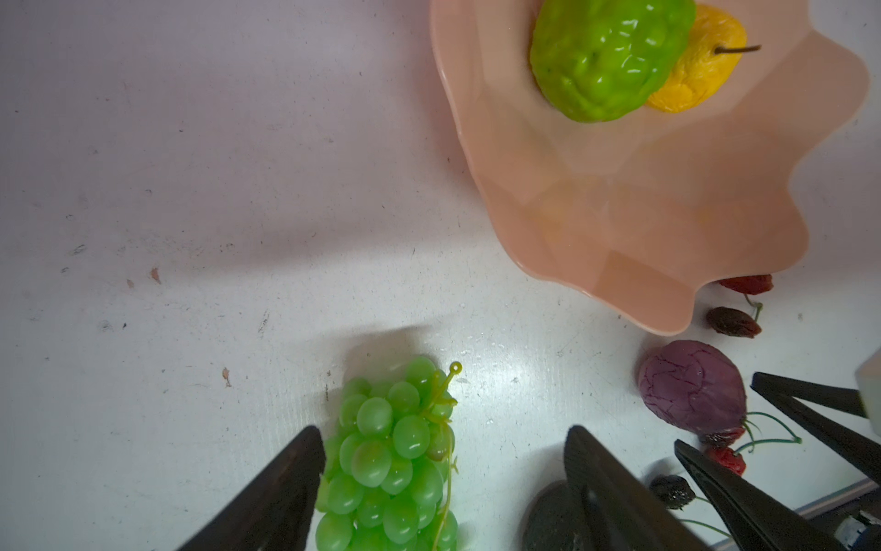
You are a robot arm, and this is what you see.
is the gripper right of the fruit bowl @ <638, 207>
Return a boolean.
False
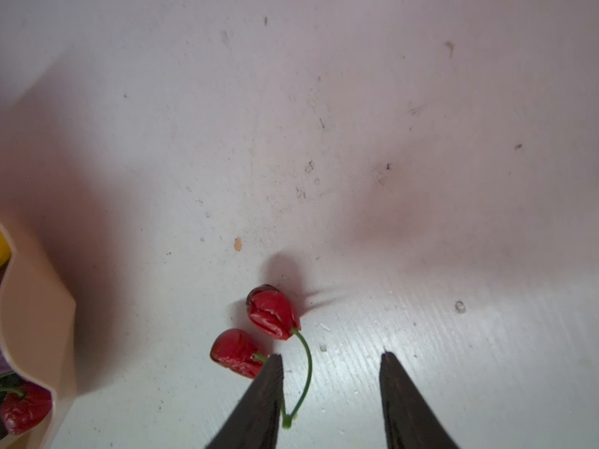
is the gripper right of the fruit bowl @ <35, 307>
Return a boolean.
True
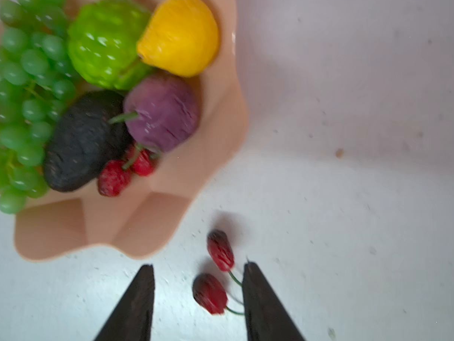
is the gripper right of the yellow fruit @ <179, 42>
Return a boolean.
True
